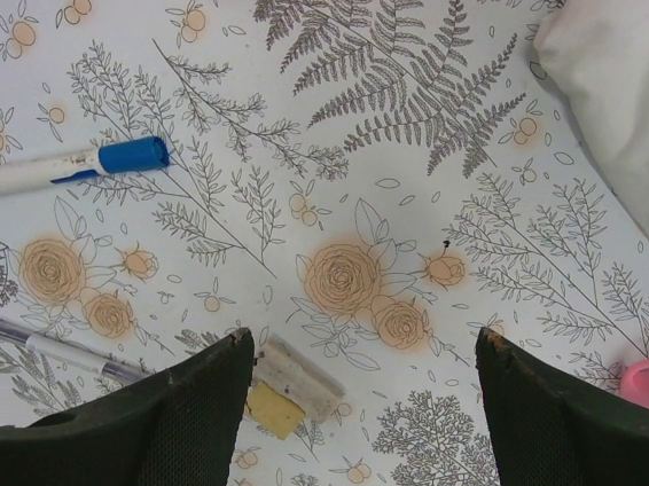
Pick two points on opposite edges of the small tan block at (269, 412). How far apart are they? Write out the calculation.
Actual size: about 2.1 cm
Edge pixels: (261, 424), (282, 396)
Size in the image = sqrt((282 - 261)^2 + (424 - 396)^2) = 35 px
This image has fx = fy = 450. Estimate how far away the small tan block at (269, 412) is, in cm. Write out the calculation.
Distance = focal length * actual size / size in the image = 450 * 2.1 / 35 = 27.0 cm
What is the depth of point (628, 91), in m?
0.199
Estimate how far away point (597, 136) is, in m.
0.212
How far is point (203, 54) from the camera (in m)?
0.232
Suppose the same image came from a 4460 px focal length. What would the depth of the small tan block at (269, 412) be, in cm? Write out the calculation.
Distance = focal length * actual size / size in the image = 4460 * 2.1 / 35 = 267.6 cm
